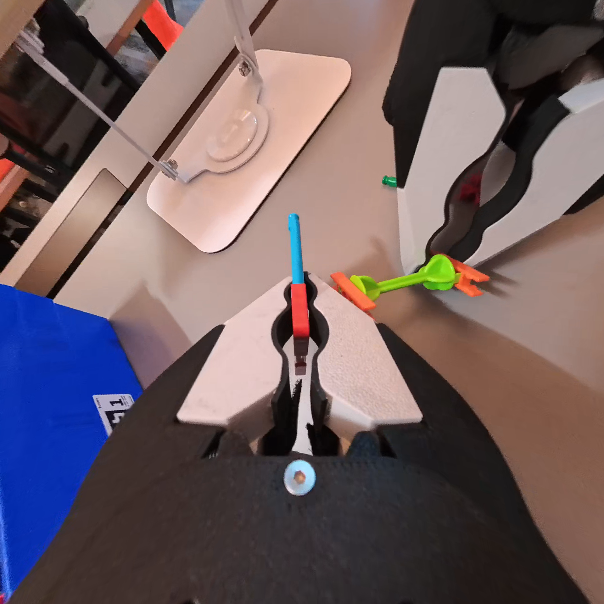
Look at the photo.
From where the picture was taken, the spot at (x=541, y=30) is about 6.9 cm away.
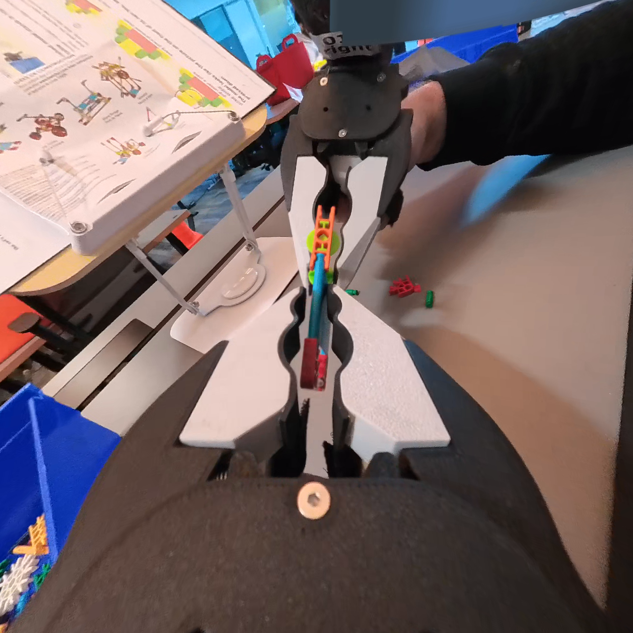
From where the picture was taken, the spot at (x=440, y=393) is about 7.5 cm away.
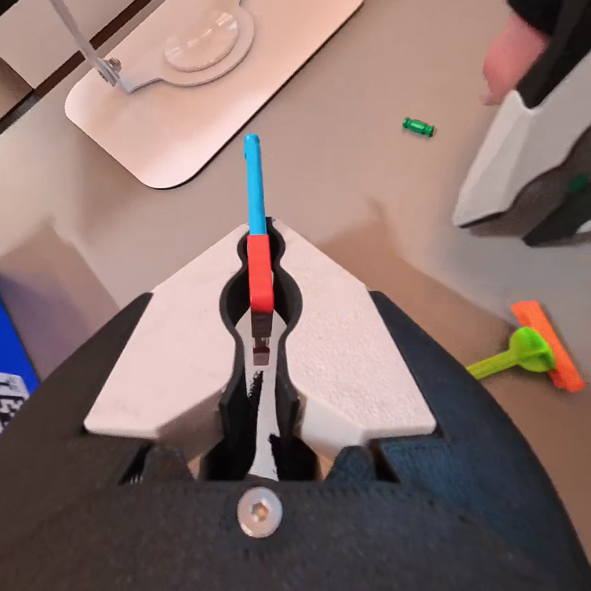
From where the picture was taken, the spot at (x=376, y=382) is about 7.5 cm away.
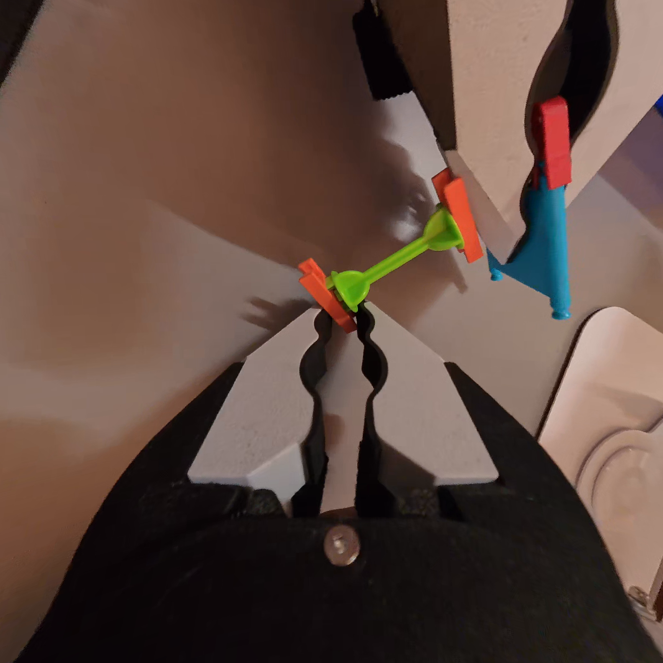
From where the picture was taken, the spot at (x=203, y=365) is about 14.5 cm away.
